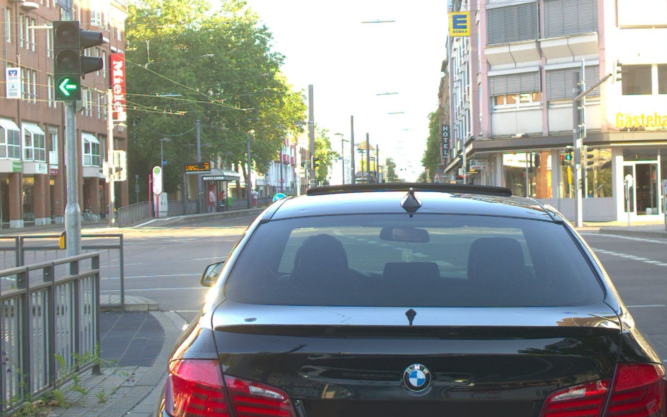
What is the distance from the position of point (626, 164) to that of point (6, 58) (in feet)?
125

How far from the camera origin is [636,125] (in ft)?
184

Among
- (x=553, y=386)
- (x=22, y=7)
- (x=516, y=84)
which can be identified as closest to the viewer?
(x=553, y=386)

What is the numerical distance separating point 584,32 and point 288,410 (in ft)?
180

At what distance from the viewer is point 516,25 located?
59.8m

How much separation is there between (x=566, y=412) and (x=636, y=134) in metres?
53.0

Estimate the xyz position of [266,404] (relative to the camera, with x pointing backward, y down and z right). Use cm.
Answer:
(-386, 56, -19)

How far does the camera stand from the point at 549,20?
192 ft

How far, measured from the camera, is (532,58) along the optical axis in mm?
59293

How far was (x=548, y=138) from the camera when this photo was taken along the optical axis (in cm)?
5827

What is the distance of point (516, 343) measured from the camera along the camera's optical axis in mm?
3887

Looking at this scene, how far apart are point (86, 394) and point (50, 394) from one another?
673mm

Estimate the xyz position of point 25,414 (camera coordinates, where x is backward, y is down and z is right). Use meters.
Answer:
(-7.85, 1.20, -1.81)

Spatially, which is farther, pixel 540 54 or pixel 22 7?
pixel 22 7

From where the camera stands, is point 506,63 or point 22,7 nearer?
point 506,63

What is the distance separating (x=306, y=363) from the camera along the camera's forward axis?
13.4ft

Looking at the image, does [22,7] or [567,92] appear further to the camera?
[22,7]

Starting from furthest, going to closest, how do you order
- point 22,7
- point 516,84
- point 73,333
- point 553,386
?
point 22,7 → point 516,84 → point 73,333 → point 553,386

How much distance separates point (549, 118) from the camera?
2314 inches

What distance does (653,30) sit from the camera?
56.3 metres

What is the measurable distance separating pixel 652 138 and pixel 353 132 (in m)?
24.2

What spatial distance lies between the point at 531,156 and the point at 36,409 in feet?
212

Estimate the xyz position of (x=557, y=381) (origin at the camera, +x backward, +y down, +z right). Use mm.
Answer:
(-3832, 493, 642)
